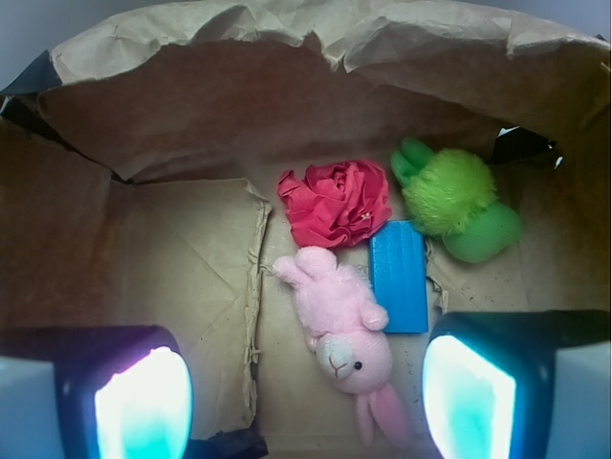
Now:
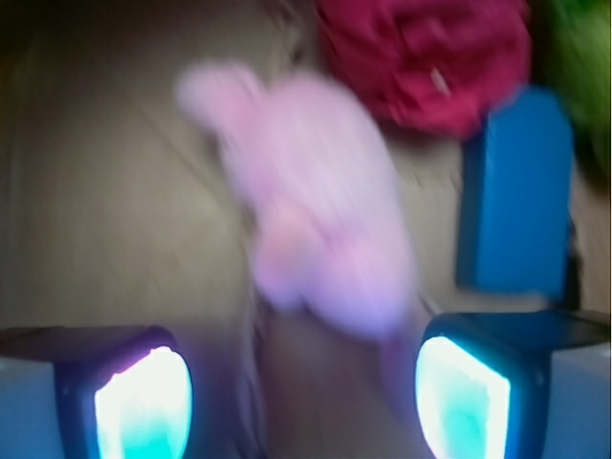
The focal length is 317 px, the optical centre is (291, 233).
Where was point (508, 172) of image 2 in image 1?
[385, 267]
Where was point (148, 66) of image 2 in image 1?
[196, 226]
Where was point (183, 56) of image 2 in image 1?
[213, 220]
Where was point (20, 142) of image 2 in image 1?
[127, 269]
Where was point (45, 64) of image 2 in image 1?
[139, 226]
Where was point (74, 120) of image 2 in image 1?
[157, 256]
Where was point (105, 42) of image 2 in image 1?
[172, 214]
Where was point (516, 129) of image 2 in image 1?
[388, 243]
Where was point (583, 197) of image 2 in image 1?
[447, 273]
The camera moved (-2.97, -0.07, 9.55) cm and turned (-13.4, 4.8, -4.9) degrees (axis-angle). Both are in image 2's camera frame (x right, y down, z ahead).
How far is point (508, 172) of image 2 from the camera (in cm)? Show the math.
In image 1: (385, 267)
Lens distortion: too large to triangulate
Depth ≈ 9.8 cm
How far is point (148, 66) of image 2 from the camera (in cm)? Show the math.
In image 1: (196, 226)
Lens distortion: too large to triangulate
Depth ≈ 11.1 cm
